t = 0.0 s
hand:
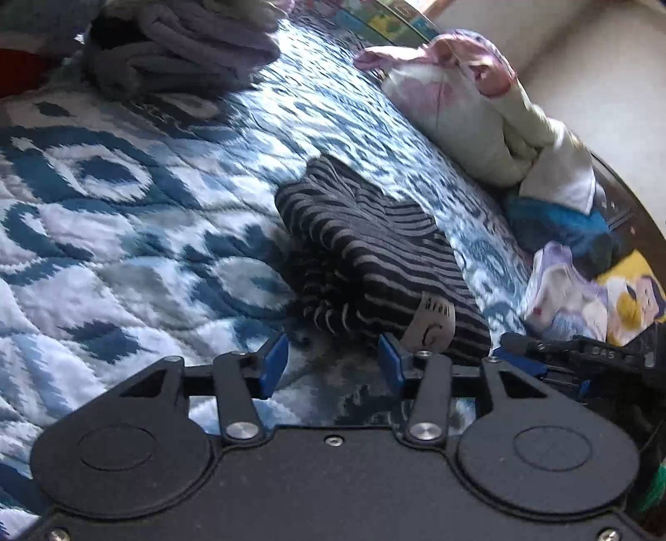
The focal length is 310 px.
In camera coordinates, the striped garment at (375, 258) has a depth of 6.8 inches.
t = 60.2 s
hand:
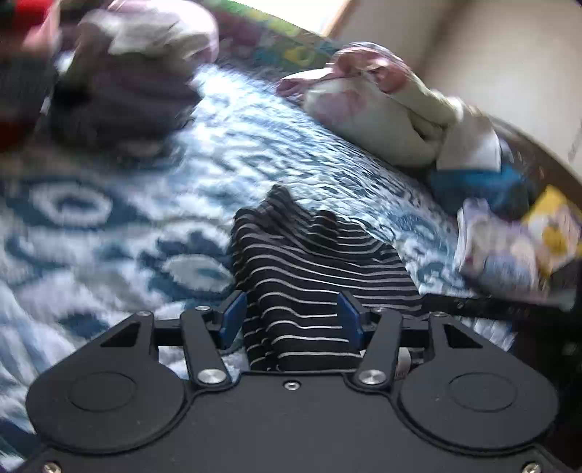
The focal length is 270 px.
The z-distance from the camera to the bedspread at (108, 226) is 7.6 inches.
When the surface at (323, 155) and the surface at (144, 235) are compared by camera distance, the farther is the surface at (323, 155).
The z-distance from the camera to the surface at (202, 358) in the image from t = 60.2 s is 2.6 inches.
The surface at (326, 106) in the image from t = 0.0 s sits 18.9 inches from the camera.
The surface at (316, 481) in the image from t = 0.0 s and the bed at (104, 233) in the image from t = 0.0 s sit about 6.8 inches from each other.
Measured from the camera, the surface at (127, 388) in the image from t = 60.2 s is 1.9 inches away.
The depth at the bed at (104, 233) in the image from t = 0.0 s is 5.6 inches.
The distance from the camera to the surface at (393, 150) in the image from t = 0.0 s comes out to 21.5 inches.
